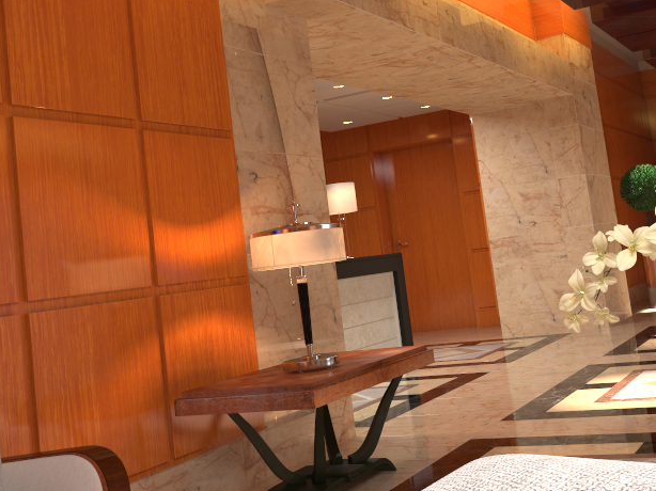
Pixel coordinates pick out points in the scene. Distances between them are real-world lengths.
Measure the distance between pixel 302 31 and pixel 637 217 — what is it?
1014 cm

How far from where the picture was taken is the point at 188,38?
4988 millimetres

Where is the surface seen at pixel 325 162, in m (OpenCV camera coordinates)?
(-0.04, -1.24, 14.16)

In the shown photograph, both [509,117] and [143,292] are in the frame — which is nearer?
[143,292]

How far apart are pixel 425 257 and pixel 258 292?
8619mm

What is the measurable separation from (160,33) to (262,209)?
122cm

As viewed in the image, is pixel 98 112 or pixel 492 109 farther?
pixel 492 109

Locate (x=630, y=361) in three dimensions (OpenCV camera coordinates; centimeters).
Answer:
(251, 96, 784)

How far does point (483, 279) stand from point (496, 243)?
1.56 m

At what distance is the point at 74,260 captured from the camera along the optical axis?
162 inches

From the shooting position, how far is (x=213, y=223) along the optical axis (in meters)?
5.00

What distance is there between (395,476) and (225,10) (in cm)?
273

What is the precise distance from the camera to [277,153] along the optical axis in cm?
572

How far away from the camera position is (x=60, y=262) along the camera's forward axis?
405cm

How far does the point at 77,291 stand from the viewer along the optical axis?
4116mm

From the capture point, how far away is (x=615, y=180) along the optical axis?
13861 millimetres

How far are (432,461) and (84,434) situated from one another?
1885 millimetres

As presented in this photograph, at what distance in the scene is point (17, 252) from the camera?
3.88 metres

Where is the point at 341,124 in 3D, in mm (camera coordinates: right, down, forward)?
(175, -1600, 12435)

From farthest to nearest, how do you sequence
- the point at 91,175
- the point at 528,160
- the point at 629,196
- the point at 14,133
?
the point at 629,196
the point at 528,160
the point at 91,175
the point at 14,133

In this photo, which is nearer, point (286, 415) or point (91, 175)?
point (91, 175)

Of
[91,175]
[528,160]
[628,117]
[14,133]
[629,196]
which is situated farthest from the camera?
[628,117]

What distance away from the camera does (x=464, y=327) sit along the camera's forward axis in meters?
13.6
